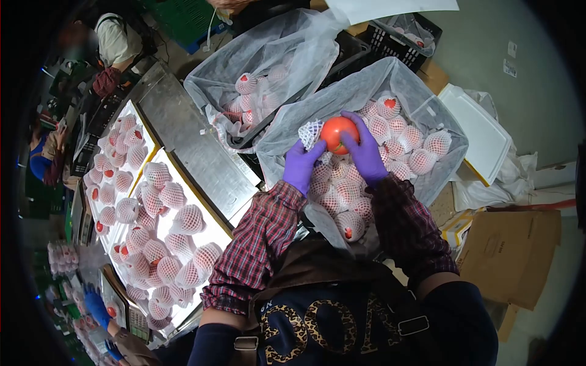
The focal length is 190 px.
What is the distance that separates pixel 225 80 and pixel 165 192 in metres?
0.43

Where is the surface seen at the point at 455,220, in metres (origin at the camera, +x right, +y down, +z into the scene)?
(1.317, 0.300, 1.237)

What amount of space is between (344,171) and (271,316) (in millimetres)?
449

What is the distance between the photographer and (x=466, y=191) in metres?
1.13

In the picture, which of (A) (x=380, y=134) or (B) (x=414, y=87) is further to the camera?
(A) (x=380, y=134)

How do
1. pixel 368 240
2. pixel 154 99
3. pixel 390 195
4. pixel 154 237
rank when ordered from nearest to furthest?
pixel 390 195 < pixel 368 240 < pixel 154 237 < pixel 154 99

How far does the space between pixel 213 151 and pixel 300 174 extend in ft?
1.17

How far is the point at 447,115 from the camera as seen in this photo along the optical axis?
15.32 inches

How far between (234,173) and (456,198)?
1756mm

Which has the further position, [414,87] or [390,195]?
[414,87]

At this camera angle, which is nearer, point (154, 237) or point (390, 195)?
point (390, 195)

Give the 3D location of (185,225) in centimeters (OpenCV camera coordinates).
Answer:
(-30.6, 9.9, 40.3)

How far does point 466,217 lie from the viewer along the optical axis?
1.12m

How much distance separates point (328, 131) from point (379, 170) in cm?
12.1

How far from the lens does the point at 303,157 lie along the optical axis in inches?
13.29

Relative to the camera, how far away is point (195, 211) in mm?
436

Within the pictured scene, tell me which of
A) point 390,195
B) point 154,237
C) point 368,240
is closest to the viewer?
point 390,195

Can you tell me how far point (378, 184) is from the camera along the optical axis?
12.98 inches

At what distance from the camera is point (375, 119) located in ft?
1.87

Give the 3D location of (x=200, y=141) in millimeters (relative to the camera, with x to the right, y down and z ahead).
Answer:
(-344, -148, 537)

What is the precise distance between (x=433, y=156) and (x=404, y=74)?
253 mm

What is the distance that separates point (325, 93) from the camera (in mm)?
386

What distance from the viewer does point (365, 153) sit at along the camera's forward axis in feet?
1.06
